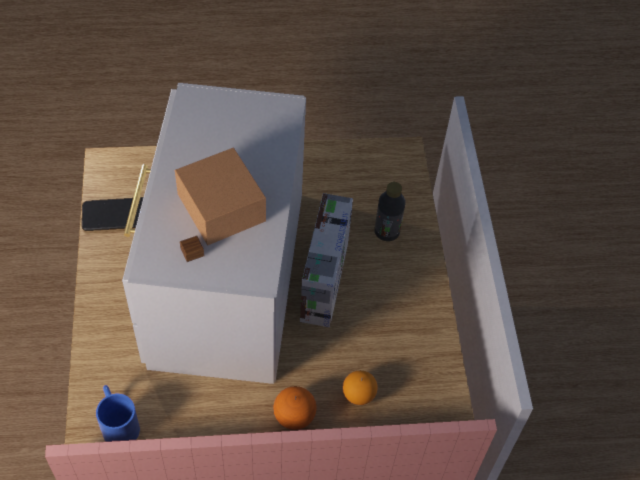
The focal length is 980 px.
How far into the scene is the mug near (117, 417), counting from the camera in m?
1.78 metres from the camera.
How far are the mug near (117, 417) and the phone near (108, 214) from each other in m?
The distance is about 0.46 metres.
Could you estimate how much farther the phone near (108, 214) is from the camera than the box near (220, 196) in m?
Roughly 0.42 metres.
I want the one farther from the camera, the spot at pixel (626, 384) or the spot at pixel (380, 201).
That would be the spot at pixel (626, 384).
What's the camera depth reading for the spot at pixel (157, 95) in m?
It's 3.25 metres away.
